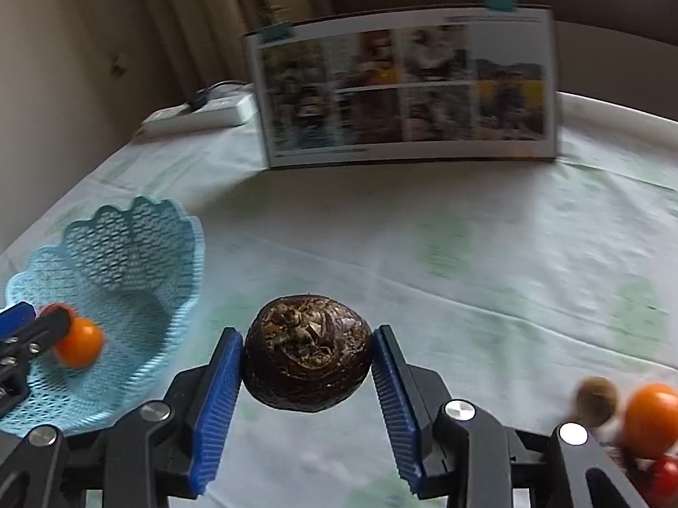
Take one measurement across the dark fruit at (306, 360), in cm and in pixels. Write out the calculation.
Actual size ≈ 3.6 cm
Edge pixels: (303, 411), (312, 295)
Size in the image = √((312 − 303)² + (411 − 295)²) = 116 px
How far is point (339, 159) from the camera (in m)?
0.374
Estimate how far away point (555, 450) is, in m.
0.057
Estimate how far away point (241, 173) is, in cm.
41.2
